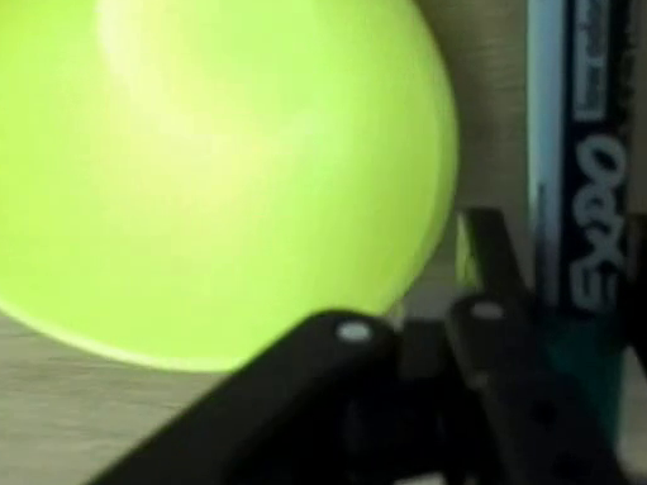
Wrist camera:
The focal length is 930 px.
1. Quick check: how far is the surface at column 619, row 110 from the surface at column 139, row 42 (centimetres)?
Approximately 20.9 centimetres.
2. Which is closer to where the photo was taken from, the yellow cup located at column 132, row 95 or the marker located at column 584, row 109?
The marker.
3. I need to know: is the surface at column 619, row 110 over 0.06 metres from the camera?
Yes.
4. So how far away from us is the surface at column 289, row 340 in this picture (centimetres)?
Approximately 12.1 centimetres.
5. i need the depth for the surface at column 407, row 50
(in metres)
Approximately 0.236 metres.
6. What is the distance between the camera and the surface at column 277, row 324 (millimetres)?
Approximately 291 millimetres.
